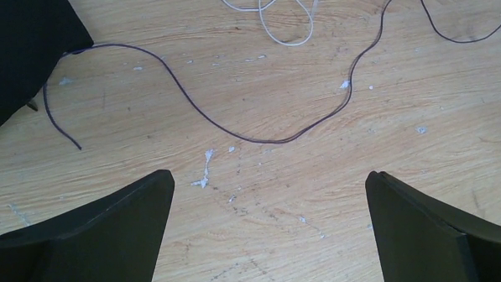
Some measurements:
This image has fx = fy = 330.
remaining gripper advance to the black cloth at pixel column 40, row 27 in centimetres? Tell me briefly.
About 18.0 centimeters along the axis.

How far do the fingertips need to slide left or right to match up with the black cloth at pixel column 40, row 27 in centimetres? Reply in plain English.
For the black cloth at pixel column 40, row 27: 19.4 centimeters left.

